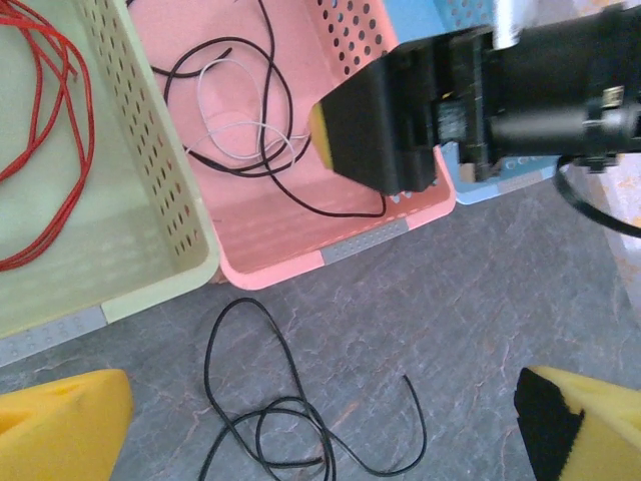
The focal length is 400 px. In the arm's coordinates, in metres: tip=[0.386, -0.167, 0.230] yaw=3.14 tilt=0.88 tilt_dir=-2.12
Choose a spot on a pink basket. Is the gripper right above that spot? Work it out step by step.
Pink basket: at (272, 241)
Going straight down, the gripper lands at: (161, 362)
Error right in the picture ~ 0.079 m
Error up in the picture ~ 0.095 m
Picture right, in the arm's axes = (cos(yaw), sin(yaw)) = (cos(3.14), sin(3.14)) = (-1.000, 0.002)
Picture up, in the arm's axes = (-sin(yaw), cos(yaw)) = (-0.002, -1.000)
Move = error right * picture right + error up * picture up = 0.079 * (-1.000, 0.002) + 0.095 * (-0.002, -1.000) = (-0.079, -0.095) m
Target = tip + move = (0.386, -0.167) + (-0.079, -0.095) = (0.307, -0.262) m
Distance to move = sqrt((-0.079)**2 + (-0.095)**2) = 0.124 m
Lined up (within 0.02 m)? 0.124 >= 0.02, so no
